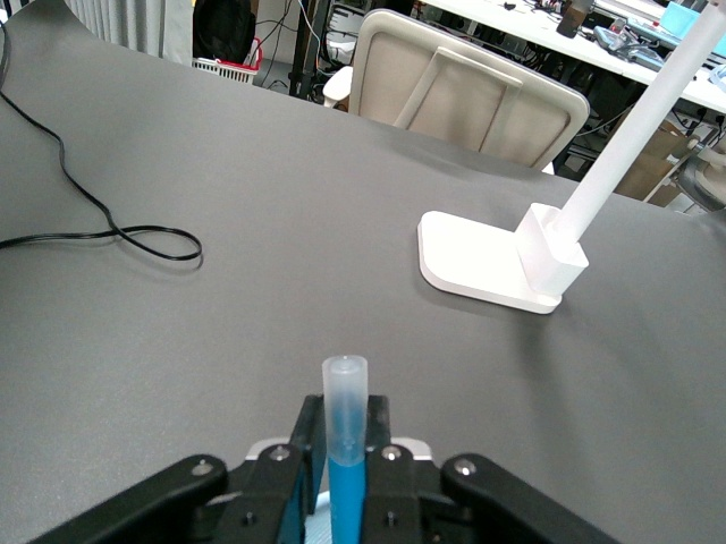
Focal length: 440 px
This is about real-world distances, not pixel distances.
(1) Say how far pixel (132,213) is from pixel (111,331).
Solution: 136 mm
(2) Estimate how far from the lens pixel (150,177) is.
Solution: 456 mm
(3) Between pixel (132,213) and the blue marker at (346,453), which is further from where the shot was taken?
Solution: pixel (132,213)
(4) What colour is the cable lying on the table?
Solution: The cable on the table is black.
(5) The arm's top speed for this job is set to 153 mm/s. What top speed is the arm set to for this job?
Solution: 153 mm/s
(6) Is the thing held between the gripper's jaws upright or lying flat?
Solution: Upright
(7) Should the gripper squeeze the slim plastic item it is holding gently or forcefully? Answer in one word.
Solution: Gently
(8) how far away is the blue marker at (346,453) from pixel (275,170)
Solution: 436 mm
